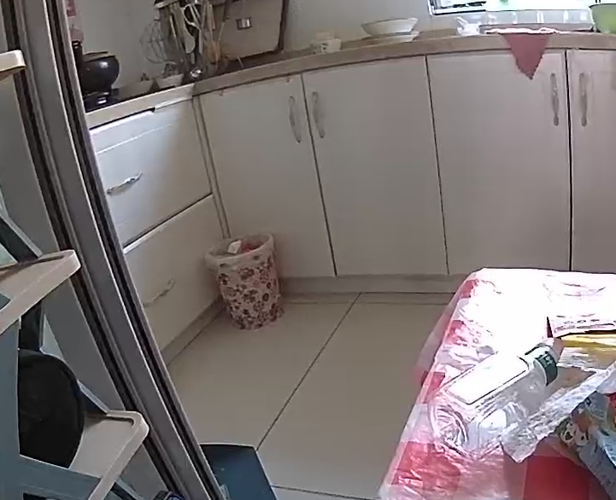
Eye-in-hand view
### Compare the depth of the spot at pixel x=285, y=21 and the spot at pixel x=55, y=374. Which is farther?
A) the spot at pixel x=55, y=374
B) the spot at pixel x=285, y=21
B)

### need distance the spot at pixel x=61, y=263 to the spot at pixel x=285, y=21
A) 1.0 m
B) 0.5 m
C) 0.3 m
D) 1.8 m
D)

### what is distance of the spot at pixel x=201, y=298 to the camera
A) 1.7 m
B) 0.9 m
A)

### Please tell me the depth of the spot at pixel x=613, y=229 as seen from the camera.
A) 1.3 m
B) 0.1 m
C) 0.6 m
D) 0.3 m
A)

### Report the point-to-point distance between the spot at pixel x=394, y=31 and the spot at pixel x=55, y=374.
A) 2.3 m
B) 1.1 m
C) 1.6 m
D) 0.7 m
C)

### Let me know the depth of the spot at pixel x=61, y=263. I need it in meters.
0.4 m

### Tell me how far into the scene the spot at pixel x=603, y=93 sits, measured from the camera.
A) 0.2 m
B) 1.2 m
C) 0.5 m
B)

